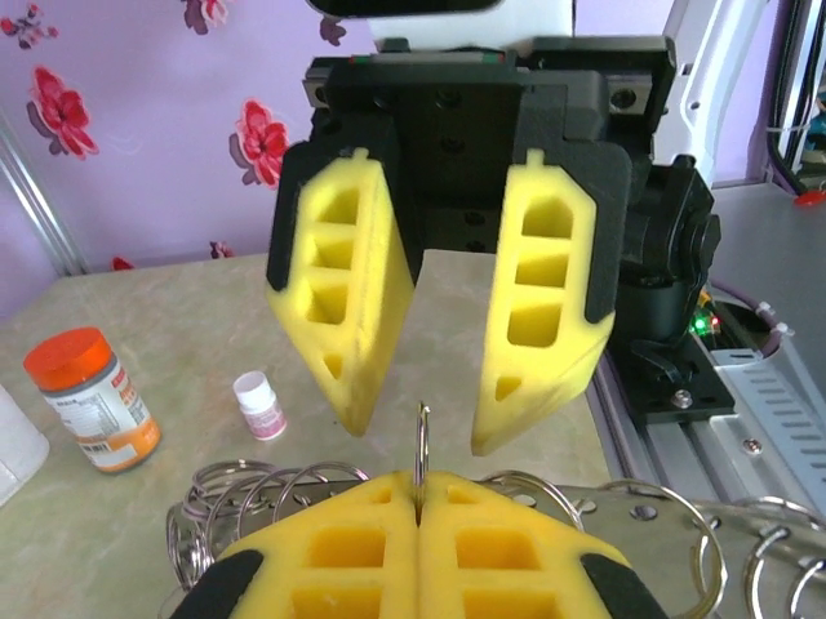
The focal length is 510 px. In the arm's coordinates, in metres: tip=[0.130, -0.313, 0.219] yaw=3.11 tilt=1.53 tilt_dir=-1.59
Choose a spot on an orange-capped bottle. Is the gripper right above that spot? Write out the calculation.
Orange-capped bottle: at (81, 379)
Going straight down, the gripper lands: below the picture
Offset right in the picture ~ -0.262 m
Offset up in the picture ~ 0.204 m
Picture right, in the arm's axes = (cos(yaw), sin(yaw)) = (cos(3.11), sin(3.11)) = (-1.000, 0.032)
Picture up, in the arm's axes = (-sin(yaw), cos(yaw)) = (-0.032, -1.000)
Move = offset right * picture right + offset up * picture up = -0.262 * (-1.000, 0.032) + 0.204 * (-0.032, -1.000) = (0.255, -0.212) m
New position = tip + move = (0.130, -0.313) + (0.255, -0.212) = (0.385, -0.525) m
Length of the move = sqrt(0.255**2 + (-0.212)**2) = 0.332 m
Lined up (within 0.02 m)? 0.332 >= 0.02, so no
